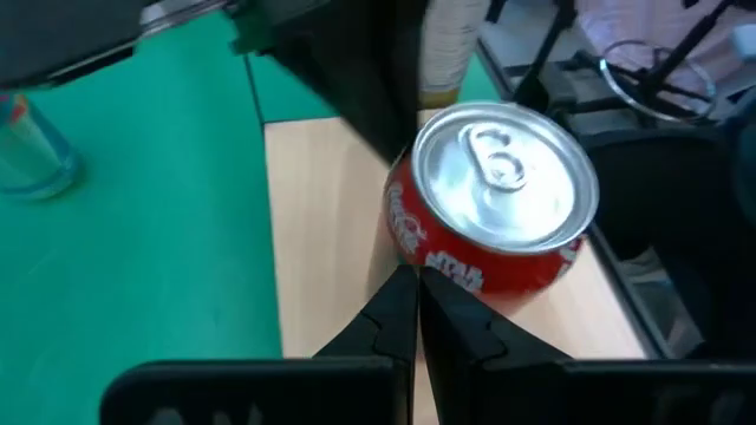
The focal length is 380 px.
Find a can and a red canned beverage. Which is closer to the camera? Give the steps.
Can: at (38, 155), depth ~ 24.6 cm
Red canned beverage: at (491, 188), depth ~ 10.5 cm
Compare the depths: 10.5 < 24.6
Closer: red canned beverage
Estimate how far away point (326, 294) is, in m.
0.20
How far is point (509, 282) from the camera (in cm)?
10.1
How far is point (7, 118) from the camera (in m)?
0.22
